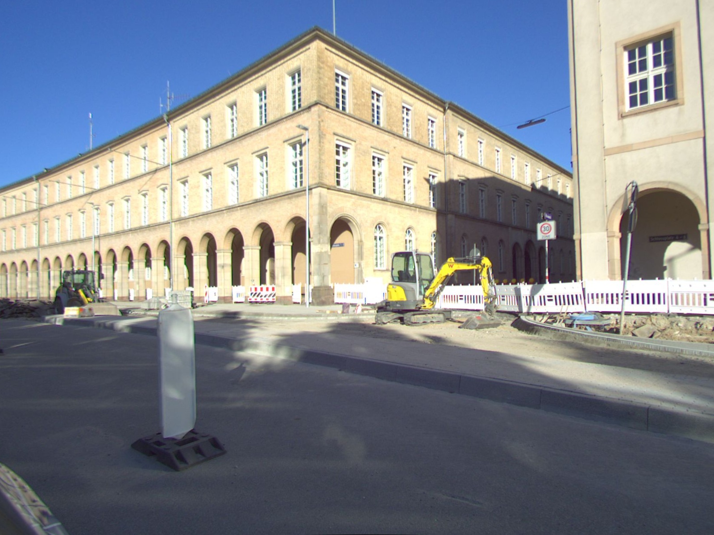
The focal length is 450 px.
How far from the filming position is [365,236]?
25.0m

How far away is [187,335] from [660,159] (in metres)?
13.7

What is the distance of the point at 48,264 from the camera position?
50314 millimetres

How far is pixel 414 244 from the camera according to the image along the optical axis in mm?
28783

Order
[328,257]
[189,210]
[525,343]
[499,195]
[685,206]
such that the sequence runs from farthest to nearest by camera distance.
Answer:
[499,195], [189,210], [328,257], [685,206], [525,343]

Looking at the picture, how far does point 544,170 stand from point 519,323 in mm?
37478

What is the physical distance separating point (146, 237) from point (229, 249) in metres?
10.7

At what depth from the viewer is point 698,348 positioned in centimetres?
801

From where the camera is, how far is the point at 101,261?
40.9m

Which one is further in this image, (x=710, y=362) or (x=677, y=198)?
(x=677, y=198)

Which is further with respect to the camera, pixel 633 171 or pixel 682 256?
pixel 682 256

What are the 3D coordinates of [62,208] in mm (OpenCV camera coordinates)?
(-30347, -5917, 46765)

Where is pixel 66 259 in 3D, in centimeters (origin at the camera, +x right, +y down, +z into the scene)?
(-2951, -77, 4611)

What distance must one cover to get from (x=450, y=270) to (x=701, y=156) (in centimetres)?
750

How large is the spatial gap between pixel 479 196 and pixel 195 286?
74.1 feet

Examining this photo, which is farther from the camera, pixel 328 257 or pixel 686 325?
pixel 328 257

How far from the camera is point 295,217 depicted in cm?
2380

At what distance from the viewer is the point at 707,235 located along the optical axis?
12.0 m

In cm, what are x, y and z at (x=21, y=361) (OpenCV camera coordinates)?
(-613, 167, 831)

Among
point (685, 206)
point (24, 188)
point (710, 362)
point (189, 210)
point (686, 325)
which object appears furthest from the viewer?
point (24, 188)

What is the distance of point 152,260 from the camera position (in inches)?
1372

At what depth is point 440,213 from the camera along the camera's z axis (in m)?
30.9

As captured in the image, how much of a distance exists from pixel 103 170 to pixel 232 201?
65.2 feet
